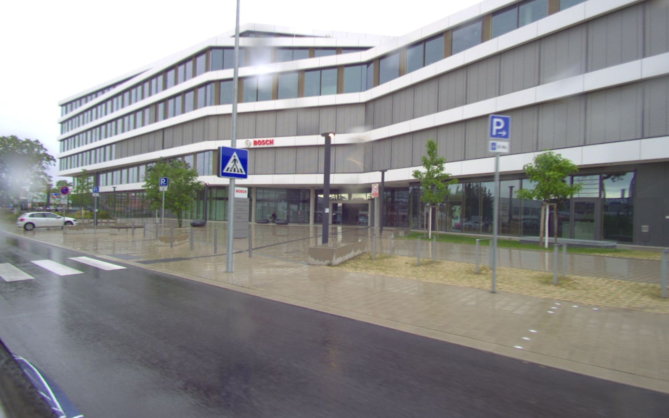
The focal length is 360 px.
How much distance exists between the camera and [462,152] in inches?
1106

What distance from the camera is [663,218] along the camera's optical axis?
1916 cm

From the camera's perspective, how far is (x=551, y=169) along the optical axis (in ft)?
51.6

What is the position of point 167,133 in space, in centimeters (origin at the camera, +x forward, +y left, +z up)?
(5123, 2422, 1070)

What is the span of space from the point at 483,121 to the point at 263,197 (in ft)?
138

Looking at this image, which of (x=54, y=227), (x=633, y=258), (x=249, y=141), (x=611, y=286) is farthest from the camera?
(x=249, y=141)

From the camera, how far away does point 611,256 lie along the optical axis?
1222cm

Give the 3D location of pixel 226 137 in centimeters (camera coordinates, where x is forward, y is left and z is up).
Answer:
(4344, 1321, 848)

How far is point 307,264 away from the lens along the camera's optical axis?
10.2 m

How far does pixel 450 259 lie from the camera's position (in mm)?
11451

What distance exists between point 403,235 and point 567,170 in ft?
31.1

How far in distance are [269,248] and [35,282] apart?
807cm

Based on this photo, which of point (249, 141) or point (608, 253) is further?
point (249, 141)

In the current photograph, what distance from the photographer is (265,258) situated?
11549 millimetres

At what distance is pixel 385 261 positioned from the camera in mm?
10783

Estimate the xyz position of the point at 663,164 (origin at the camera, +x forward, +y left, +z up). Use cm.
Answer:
(1920, -1749, 228)

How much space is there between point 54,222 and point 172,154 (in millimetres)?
21537

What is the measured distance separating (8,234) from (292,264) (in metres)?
26.9

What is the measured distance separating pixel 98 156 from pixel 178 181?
4989cm

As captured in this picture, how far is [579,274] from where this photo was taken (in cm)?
844

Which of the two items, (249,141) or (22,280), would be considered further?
(249,141)

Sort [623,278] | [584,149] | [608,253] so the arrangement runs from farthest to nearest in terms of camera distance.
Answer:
[584,149] → [608,253] → [623,278]

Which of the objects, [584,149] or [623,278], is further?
[584,149]
